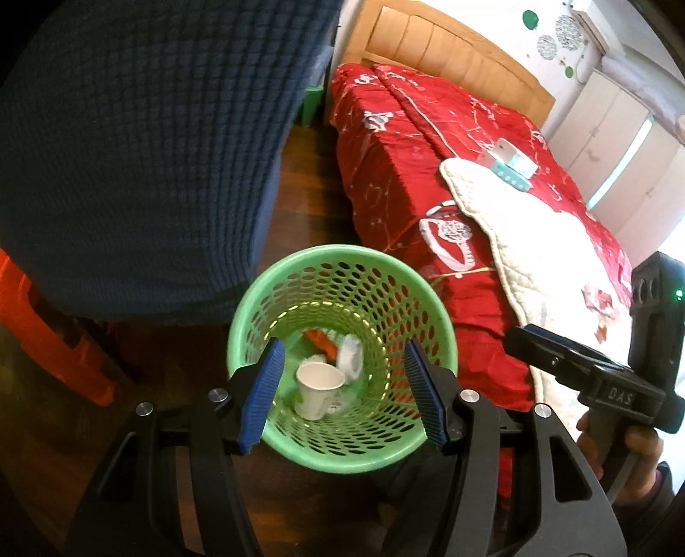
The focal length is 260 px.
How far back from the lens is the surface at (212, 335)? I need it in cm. Maybe 66.6 centimetres.
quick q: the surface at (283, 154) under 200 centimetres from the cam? yes
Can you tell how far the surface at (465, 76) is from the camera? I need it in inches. Approximately 50.7 inches.
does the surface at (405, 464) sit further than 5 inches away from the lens yes
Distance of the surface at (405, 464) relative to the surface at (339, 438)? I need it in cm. Looks like 9.8 centimetres.
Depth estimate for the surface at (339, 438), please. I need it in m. The depth is 0.314 metres.
